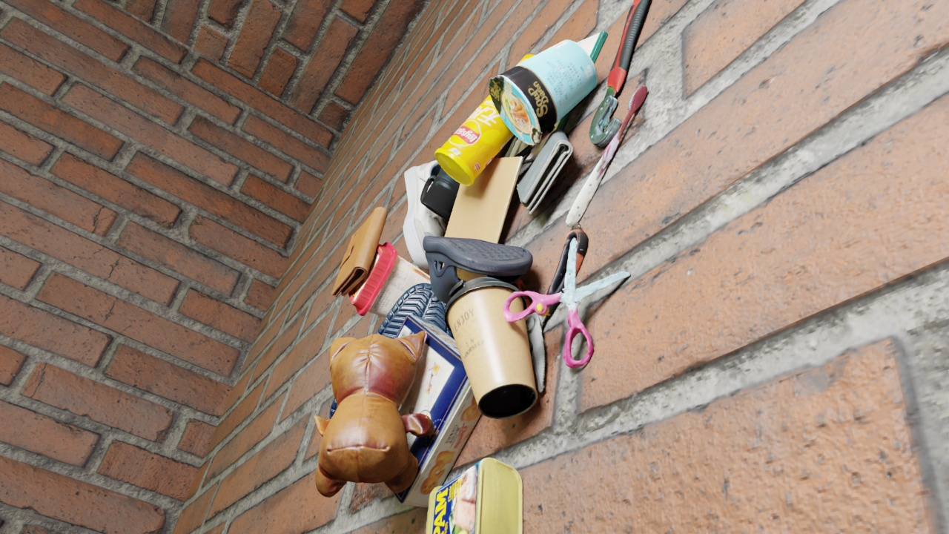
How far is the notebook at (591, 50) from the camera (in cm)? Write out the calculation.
Edge pixels: (601, 31), (525, 149)
Actual size across the view ≈ 21.6 cm
Size in the image = √((601 − 525)² + (149 − 31)²) = 140 px
Focal length ≈ 680 px
Depth = focal length × actual size ÷ size in the image = 680 × 21.6 ÷ 140 = 104.9 cm
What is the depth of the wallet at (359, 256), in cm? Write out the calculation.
Edge pixels: (379, 206), (344, 295)
Actual size across the view ≈ 15.4 cm
Size in the image = √((379 − 344)² + (295 − 206)²) = 96 px
Depth = focal length × actual size ÷ size in the image = 680 × 15.4 ÷ 96 = 109.1 cm
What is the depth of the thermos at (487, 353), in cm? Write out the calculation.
Edge pixels: (474, 289), (519, 415)
Actual size across the view ≈ 14.1 cm
Size in the image = √((519 − 474)² + (415 − 289)²) = 134 px
Depth = focal length × actual size ÷ size in the image = 680 × 14.1 ÷ 134 = 71.6 cm
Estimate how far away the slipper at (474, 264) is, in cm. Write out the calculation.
Edge pixels: (429, 274), (530, 253)
Actual size across the view ≈ 13.3 cm
Size in the image = √((530 − 429)² + (274 − 253)²) = 103 px
Depth = focal length × actual size ÷ size in the image = 680 × 13.3 ÷ 103 = 87.8 cm
